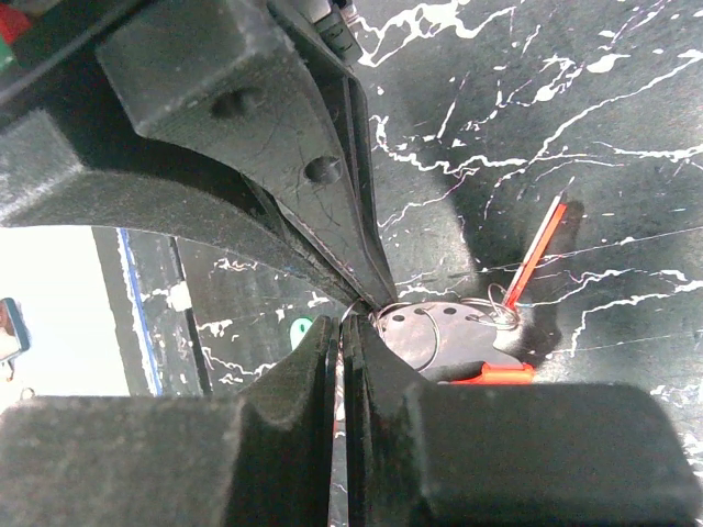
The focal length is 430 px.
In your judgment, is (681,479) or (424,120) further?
(424,120)

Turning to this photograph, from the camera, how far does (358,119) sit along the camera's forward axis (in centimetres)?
13.1

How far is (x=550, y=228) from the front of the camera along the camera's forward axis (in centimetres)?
18.5

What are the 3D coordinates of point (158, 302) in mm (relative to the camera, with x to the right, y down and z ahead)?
(-169, 30, 377)

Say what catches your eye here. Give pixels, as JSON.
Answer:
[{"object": "keyring", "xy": [431, 329]}]

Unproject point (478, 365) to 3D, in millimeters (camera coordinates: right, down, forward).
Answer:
(52, 40, 178)

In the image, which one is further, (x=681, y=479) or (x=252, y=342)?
(x=252, y=342)

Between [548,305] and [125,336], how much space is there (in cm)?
38.1

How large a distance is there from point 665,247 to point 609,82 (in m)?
0.067

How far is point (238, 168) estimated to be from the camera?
77 mm

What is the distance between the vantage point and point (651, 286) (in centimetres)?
16.7

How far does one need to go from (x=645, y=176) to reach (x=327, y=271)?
12.8cm

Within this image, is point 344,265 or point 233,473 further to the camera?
point 344,265

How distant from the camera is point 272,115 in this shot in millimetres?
68

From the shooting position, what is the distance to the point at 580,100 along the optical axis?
17.2cm

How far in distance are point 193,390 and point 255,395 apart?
0.318 meters

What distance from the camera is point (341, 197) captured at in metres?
0.103

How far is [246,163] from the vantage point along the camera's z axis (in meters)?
0.077
